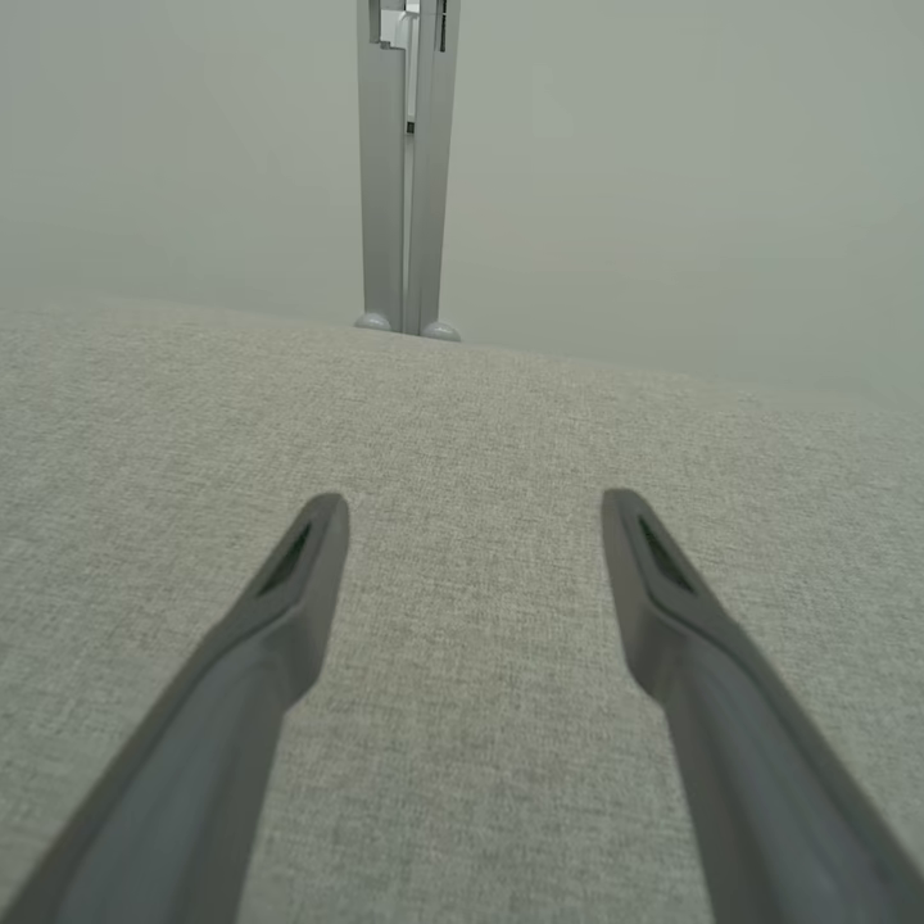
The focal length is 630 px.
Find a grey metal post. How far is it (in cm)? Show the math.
Location: (406, 167)
Edge pixels: (359, 170), (447, 170)
Span in the image = 447 - 359 = 88 px
Physical span ~ 7.8 cm
Depth = focal length * physical span / span in the image = 630 * 7.8 / 88 = 55.8 cm
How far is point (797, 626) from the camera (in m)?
0.176
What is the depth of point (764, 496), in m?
0.226
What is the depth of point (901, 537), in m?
0.213
